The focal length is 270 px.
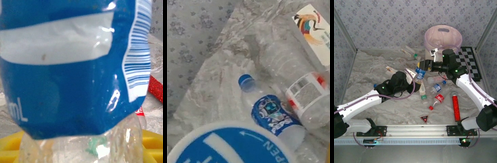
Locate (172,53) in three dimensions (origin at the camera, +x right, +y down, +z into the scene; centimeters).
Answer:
(-21.4, -7.8, 73.5)

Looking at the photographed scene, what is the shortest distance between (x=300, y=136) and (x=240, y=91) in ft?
0.66

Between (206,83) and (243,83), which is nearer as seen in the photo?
(243,83)

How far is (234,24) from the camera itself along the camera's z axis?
2.288 feet

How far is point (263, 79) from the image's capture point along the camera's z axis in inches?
21.41

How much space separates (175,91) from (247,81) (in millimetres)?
341

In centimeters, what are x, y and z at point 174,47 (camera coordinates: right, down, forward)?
(-20.8, -9.5, 73.2)

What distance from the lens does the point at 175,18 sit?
2.311 ft

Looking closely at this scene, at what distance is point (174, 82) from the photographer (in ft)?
2.53

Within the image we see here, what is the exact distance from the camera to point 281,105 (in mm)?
435

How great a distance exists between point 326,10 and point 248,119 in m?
0.25

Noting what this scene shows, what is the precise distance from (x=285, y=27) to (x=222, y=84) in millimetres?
199

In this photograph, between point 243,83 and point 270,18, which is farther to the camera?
point 270,18

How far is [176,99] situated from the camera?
79.4 cm

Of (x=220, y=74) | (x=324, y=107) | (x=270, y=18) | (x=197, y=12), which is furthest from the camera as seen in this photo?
(x=197, y=12)

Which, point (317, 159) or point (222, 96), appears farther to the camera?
point (222, 96)

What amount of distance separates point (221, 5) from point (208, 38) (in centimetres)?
10.4

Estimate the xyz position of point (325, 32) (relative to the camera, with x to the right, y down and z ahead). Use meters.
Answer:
(0.116, -0.074, 0.404)

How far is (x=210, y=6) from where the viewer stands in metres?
0.74

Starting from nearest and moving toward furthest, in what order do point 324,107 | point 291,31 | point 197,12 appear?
point 324,107 < point 291,31 < point 197,12

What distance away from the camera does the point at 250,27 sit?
2.105ft

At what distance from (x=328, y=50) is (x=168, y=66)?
1.599 feet

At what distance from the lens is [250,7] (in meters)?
0.68
